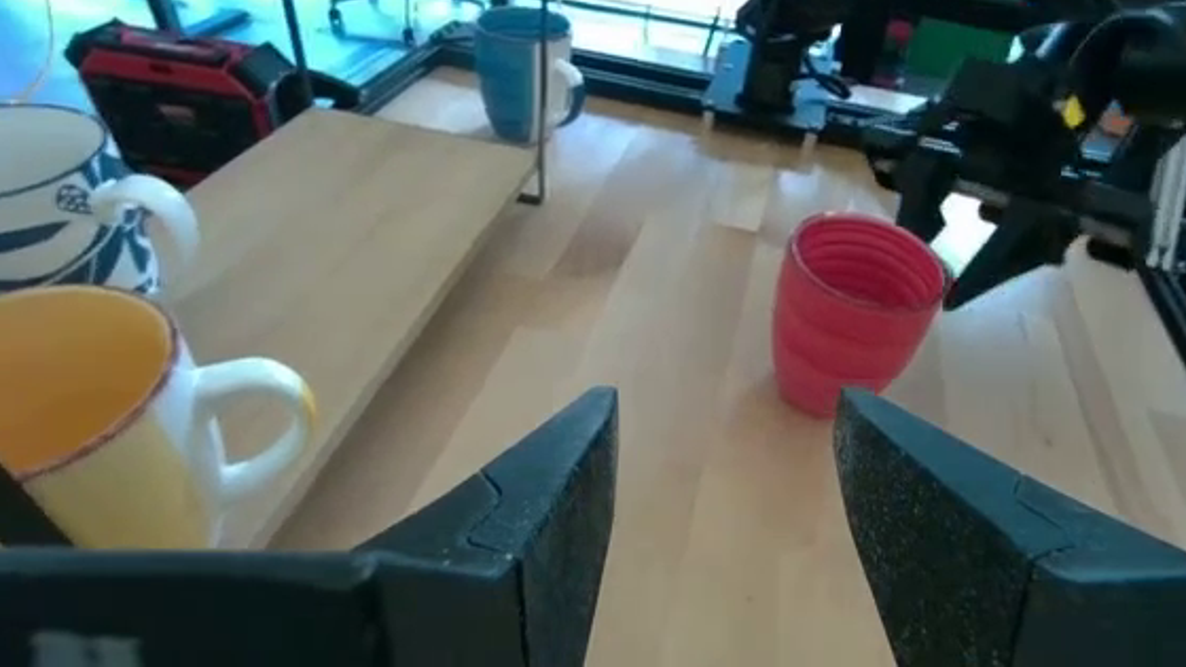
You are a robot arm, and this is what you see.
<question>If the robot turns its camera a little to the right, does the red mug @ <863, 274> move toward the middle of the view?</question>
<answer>yes</answer>
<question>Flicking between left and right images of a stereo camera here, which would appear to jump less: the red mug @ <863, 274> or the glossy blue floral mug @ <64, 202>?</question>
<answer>the red mug</answer>
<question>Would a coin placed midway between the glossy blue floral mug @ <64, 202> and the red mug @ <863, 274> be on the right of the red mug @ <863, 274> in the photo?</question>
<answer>no</answer>
